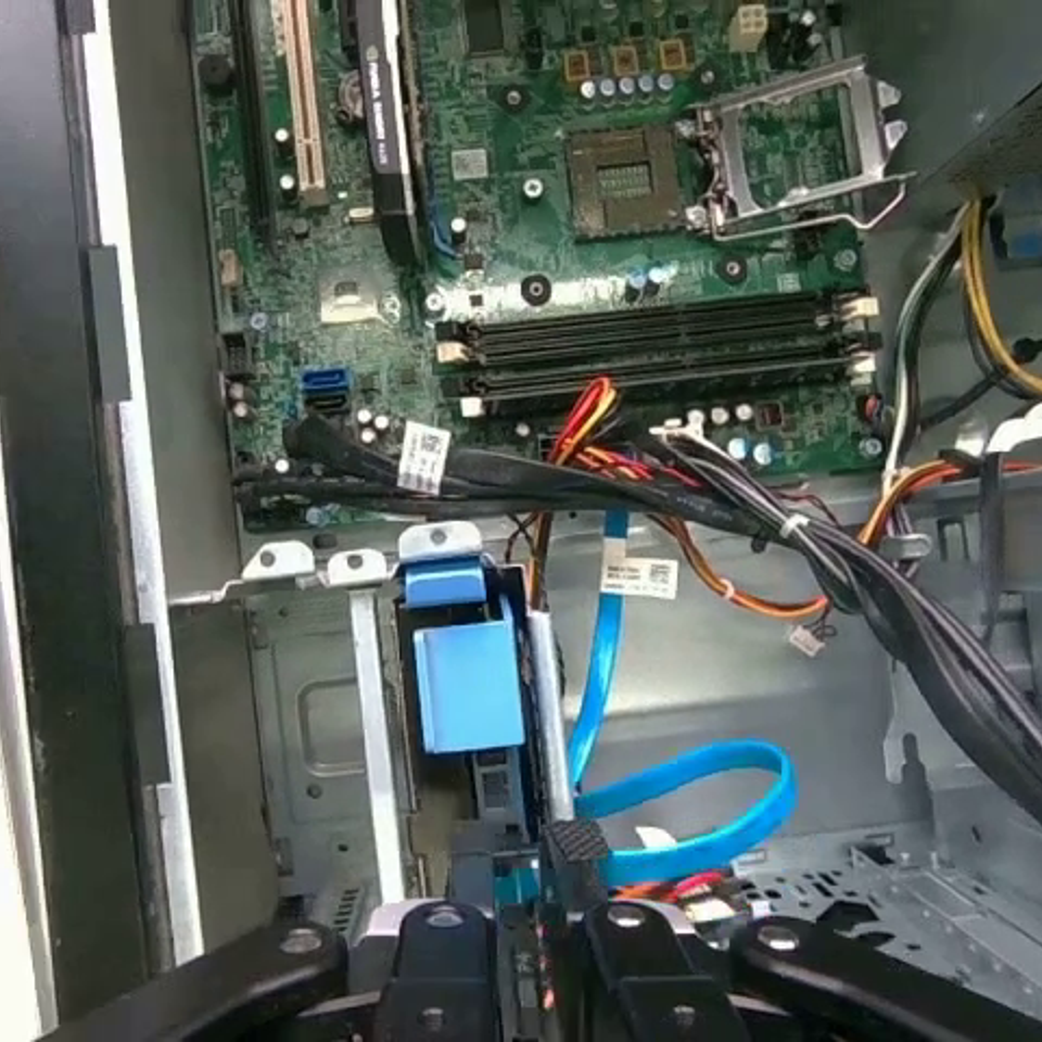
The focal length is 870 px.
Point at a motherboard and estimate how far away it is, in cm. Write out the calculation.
Position in the image: (465, 218)
Endpoints: (213, 244), (855, 231)
Size in pixels = sqrt((855 - 213)^2 + (244 - 231)^2) = 642 px
Physical size ≈ 24.3 cm
Depth = focal length * physical size / size in pixels = 870 * 24.3 / 642 = 32.9 cm
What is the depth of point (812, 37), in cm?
32.1
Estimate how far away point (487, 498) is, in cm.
25.7
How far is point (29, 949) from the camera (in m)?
0.34
